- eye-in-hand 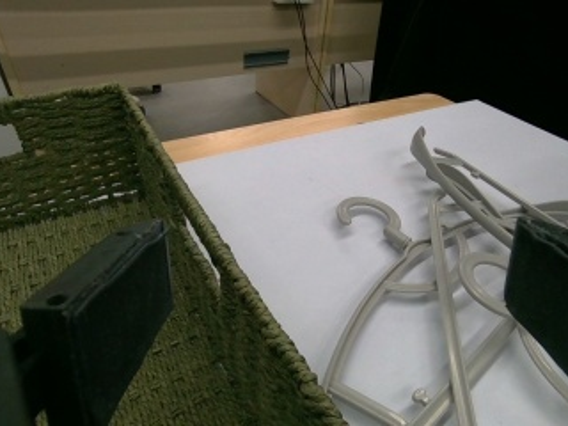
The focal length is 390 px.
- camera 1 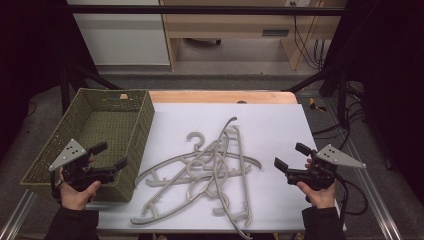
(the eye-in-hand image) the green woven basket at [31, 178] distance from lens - 32.8 centimeters
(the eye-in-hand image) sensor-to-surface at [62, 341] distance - 5.8 centimeters
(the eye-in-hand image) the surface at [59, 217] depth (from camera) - 35.1 centimeters
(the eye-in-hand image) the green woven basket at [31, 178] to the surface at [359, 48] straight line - 164.1 centimeters
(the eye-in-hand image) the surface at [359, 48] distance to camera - 170.3 centimeters
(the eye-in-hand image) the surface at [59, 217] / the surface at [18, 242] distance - 3.9 centimeters
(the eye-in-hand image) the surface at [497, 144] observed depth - 56.3 centimeters
